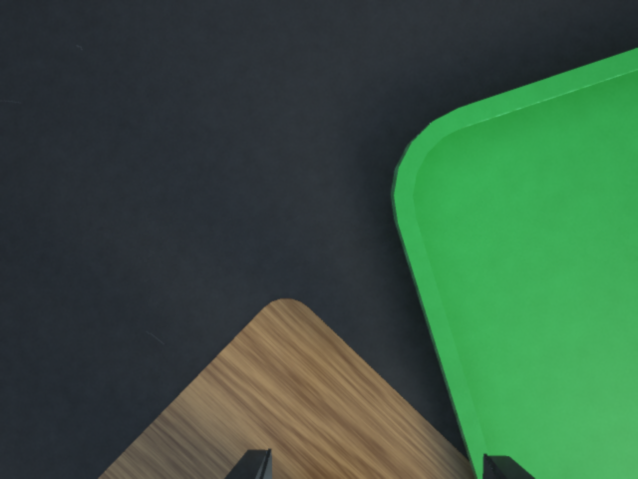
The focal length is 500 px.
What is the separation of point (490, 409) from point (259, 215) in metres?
0.101

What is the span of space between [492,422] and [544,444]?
19 mm

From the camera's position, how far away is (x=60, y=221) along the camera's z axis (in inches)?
6.74

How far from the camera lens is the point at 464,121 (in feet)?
0.482

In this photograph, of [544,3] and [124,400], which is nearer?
[544,3]

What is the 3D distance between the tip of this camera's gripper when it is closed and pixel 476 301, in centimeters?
6.0

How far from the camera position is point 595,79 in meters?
0.143

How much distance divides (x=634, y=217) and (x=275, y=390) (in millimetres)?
130

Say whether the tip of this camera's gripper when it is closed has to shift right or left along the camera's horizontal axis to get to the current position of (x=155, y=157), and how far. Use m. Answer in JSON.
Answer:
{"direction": "left", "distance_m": 0.072}

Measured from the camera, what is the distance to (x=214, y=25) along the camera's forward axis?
0.161 m

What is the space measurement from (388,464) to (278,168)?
0.358 feet

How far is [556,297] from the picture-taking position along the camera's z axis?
0.160 metres

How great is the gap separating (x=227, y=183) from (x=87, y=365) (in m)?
0.083

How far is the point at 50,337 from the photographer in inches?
6.93

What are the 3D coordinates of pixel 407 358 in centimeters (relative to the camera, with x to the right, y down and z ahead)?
(3.0, 4.1, 16.9)

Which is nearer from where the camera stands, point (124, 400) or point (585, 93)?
point (585, 93)

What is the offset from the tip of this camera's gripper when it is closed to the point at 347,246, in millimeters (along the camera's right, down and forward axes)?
(-7, -63, 23)

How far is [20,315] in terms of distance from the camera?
0.176 m

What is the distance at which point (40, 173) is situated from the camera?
17.0 cm

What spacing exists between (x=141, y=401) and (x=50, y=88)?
112 millimetres

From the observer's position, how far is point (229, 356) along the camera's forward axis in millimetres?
172

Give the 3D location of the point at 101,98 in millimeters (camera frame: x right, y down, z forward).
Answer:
(-73, -47, 166)

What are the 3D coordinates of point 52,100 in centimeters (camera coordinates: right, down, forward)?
(-9.0, -4.7, 16.7)
